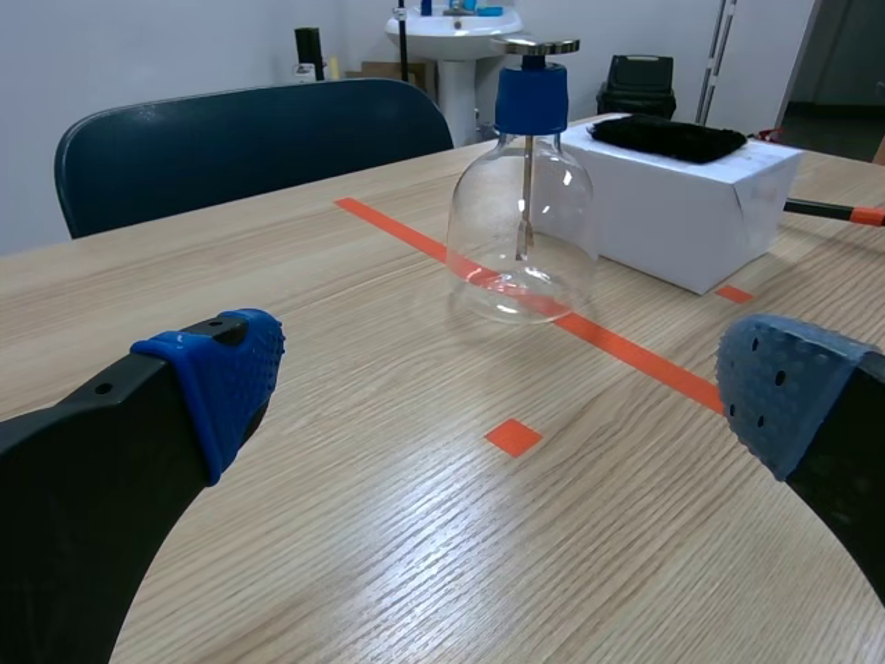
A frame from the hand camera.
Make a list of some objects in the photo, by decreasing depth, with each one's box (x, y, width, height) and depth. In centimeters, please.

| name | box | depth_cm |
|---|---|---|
| cardboard box | [346, 61, 90, 40] | 237.5 |
| black bin | [597, 55, 79, 64] | 216.1 |
| white sink | [386, 6, 137, 141] | 202.5 |
| dark blue chair | [55, 79, 397, 159] | 49.0 |
| black brush | [589, 115, 158, 50] | 37.8 |
| white box | [563, 122, 239, 171] | 35.7 |
| clear pump bottle | [447, 36, 150, 286] | 30.5 |

